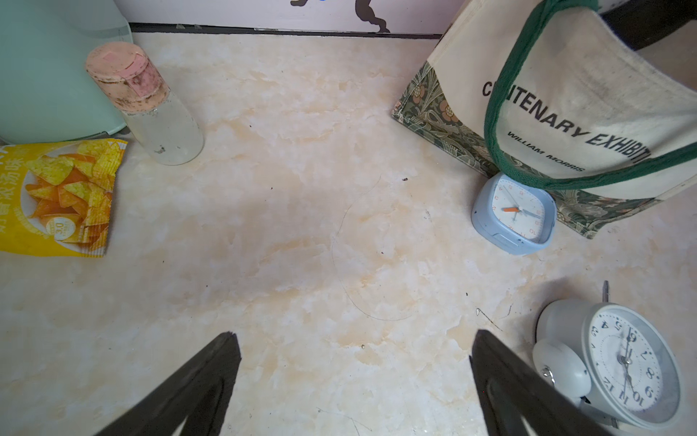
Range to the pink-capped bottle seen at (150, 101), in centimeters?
roughly 23.3cm

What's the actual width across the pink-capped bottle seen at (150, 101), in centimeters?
roughly 5.0cm

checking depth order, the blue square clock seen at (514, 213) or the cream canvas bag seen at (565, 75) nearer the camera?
the cream canvas bag

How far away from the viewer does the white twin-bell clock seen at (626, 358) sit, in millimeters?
roughly 248mm

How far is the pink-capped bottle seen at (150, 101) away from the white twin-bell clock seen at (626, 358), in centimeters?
roughly 53.1cm

